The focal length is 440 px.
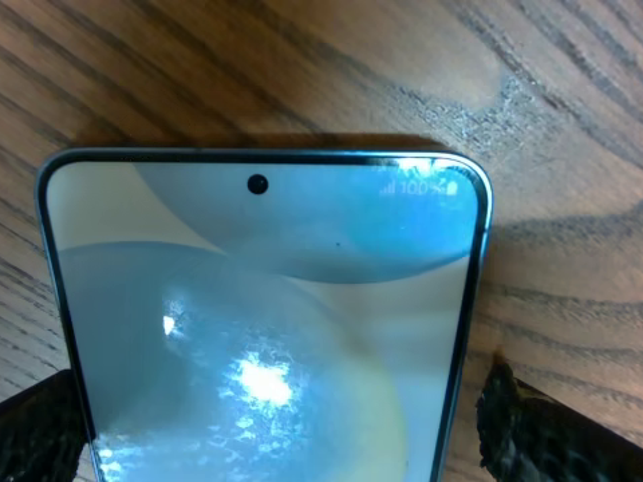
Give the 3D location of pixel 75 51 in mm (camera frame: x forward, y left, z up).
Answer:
(70, 42, 32)

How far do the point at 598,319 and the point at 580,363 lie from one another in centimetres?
1.1

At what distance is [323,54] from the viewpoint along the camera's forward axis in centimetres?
7.3

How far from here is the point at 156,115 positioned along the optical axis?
0.07m

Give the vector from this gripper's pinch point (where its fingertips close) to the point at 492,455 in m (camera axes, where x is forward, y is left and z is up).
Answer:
(0.004, -0.045, -0.014)

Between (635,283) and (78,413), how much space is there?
0.12 meters

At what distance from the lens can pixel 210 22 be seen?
0.229 ft

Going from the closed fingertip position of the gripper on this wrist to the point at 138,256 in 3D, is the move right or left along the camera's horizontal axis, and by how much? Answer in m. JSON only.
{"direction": "left", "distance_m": 0.025}

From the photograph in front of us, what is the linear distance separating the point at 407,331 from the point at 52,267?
0.07 m

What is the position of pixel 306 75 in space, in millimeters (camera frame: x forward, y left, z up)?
(74, 3, 28)

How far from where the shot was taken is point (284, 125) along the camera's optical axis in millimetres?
76

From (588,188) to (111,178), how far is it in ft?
0.28

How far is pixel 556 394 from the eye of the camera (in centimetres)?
10.1

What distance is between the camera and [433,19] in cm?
7.2

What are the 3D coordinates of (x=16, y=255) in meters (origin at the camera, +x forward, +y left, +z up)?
(0.083, 0.062, -0.003)

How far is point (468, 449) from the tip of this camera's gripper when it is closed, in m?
0.05

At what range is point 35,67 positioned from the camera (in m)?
0.07

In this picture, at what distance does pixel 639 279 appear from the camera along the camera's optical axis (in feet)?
0.30

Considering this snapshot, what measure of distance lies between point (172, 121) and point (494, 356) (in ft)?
0.27

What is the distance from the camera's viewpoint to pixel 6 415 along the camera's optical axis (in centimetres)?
6.7
